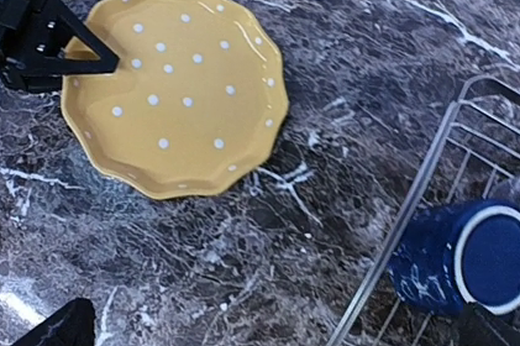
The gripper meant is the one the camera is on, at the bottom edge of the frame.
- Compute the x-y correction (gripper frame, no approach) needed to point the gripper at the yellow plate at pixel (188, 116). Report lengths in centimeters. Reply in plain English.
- Move the gripper 7.2 centimeters left and 6.1 centimeters down.
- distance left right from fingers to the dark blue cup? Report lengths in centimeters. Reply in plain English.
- From here, 12.1 centimeters right.
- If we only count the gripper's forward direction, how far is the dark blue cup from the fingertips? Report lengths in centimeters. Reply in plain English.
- That'd be 11.1 centimeters.
